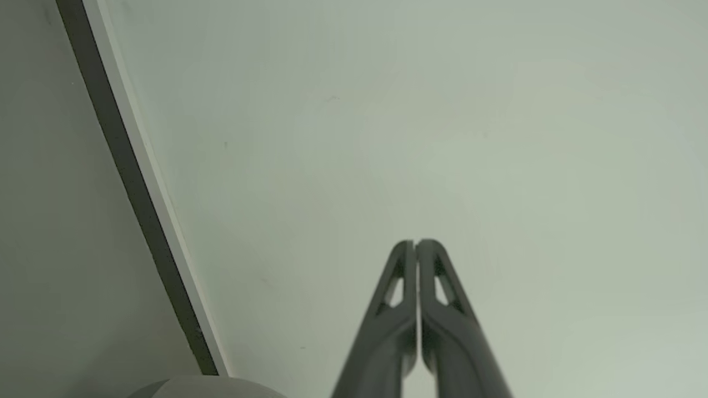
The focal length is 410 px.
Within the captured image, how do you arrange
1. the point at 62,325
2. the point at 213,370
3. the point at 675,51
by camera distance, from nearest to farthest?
the point at 675,51, the point at 62,325, the point at 213,370

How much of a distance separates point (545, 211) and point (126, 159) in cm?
72.0

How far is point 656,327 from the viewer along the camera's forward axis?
75.1cm

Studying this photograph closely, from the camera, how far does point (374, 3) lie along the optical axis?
1.853ft

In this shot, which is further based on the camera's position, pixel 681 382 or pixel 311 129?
pixel 681 382

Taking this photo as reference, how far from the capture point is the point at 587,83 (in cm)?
56.3

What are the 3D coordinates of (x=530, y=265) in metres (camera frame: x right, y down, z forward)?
(0.331, 0.125, 0.723)

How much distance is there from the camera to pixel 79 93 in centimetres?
66.8

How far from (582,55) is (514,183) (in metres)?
0.214

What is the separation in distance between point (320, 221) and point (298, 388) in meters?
0.476

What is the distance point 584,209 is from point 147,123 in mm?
741

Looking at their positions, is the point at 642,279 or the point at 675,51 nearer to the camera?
the point at 675,51

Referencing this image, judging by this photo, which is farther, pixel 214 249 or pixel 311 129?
pixel 214 249

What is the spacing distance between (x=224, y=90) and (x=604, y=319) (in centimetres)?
82.2

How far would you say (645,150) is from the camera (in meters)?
0.594

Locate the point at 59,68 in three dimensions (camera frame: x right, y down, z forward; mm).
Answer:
(-416, -185, 630)

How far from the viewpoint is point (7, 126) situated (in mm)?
555

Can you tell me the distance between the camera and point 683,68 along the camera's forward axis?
1.739 ft

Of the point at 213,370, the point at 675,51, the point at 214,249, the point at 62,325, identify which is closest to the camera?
the point at 675,51

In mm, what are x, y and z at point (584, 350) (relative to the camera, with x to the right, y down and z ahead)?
(495, 326, 802)

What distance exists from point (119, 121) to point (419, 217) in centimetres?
51.1

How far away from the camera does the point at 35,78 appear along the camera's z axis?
23.40 inches

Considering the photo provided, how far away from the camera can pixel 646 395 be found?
33.17 inches
